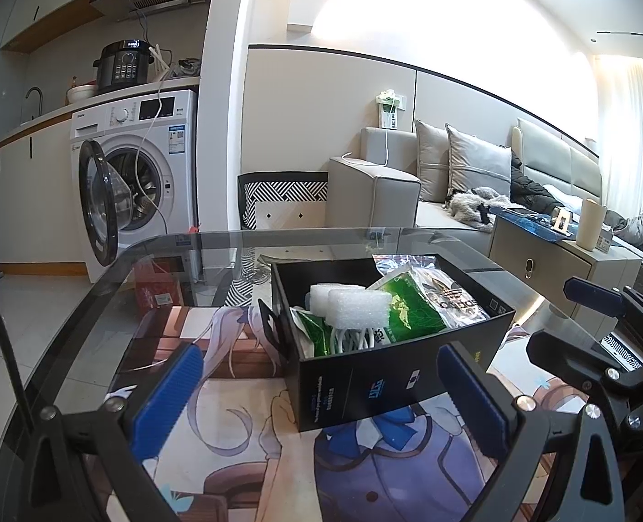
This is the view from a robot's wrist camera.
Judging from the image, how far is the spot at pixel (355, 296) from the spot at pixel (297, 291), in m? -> 0.096 metres
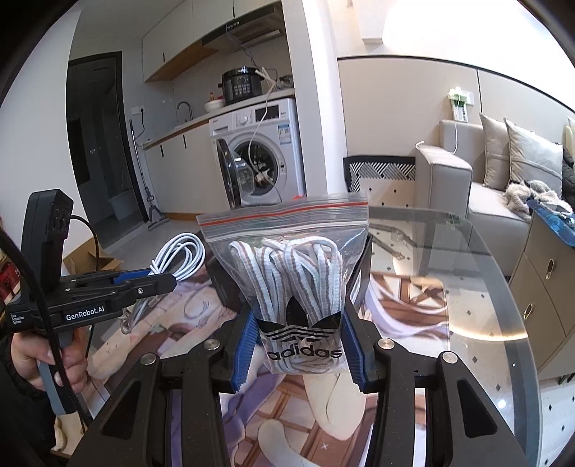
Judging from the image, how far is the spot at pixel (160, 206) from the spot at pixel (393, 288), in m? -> 2.498 metres
